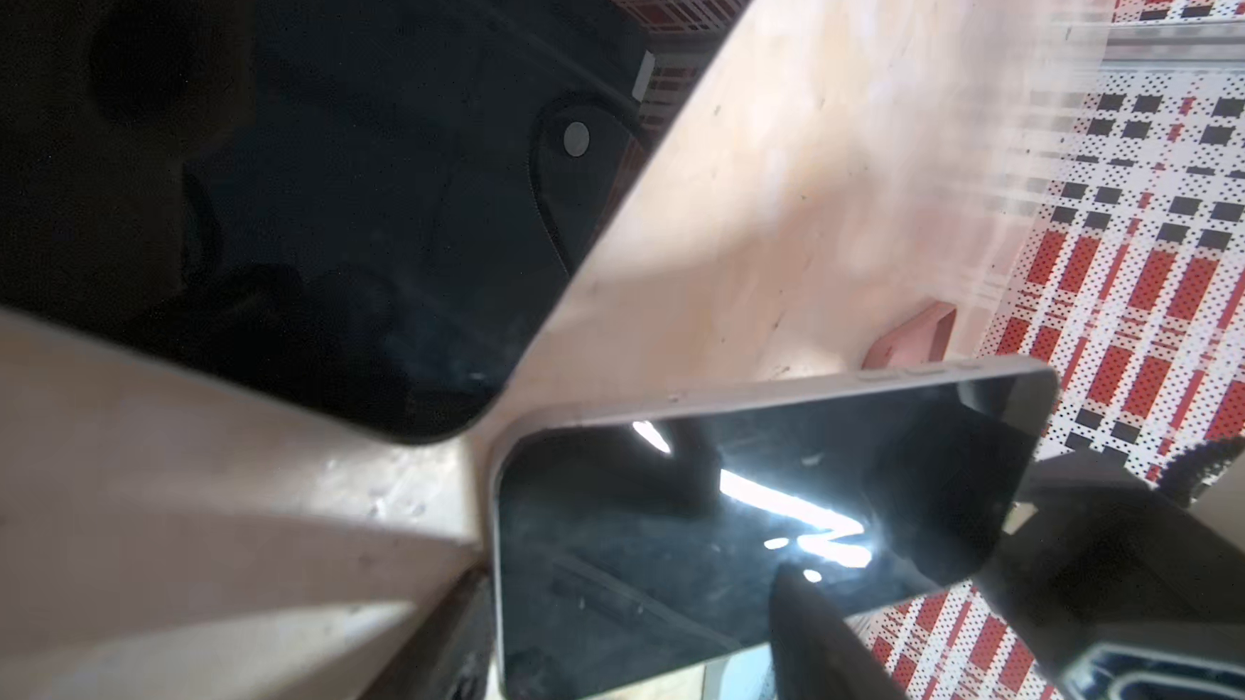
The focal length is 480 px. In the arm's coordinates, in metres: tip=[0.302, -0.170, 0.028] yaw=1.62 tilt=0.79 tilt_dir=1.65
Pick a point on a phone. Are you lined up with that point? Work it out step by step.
Phone: pixel (855, 478)
Going straight down, the gripper lands at: (607, 581)
Error right in the picture ≈ 0.056 m
Error up in the picture ≈ 0.006 m
Picture right, in the arm's axes = (cos(yaw), sin(yaw)) = (cos(1.62), sin(1.62)) = (-0.049, 0.999)
Picture up, in the arm's axes = (-sin(yaw), cos(yaw)) = (-0.999, -0.049)
Move = error right × picture right + error up × picture up = 0.056 × (-0.049, 0.999) + 0.006 × (-0.999, -0.049) = (-0.009, 0.056) m
Target = tip + move = (0.302, -0.170) + (-0.009, 0.056) = (0.293, -0.114) m
Distance to move = √((-0.009)² + 0.056²) = 0.057 m
Lined up (within 0.02 m)? 0.057 ≥ 0.02, so no
